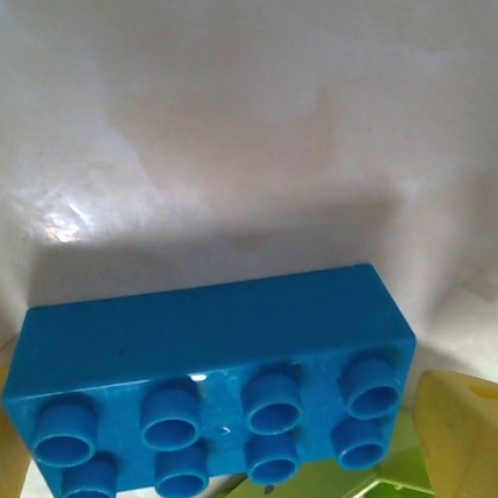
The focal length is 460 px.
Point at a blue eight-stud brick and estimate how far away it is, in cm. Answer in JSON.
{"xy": [210, 371], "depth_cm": 6.9}
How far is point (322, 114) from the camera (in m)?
0.07
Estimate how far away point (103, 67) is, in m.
0.06
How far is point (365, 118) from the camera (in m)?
0.07
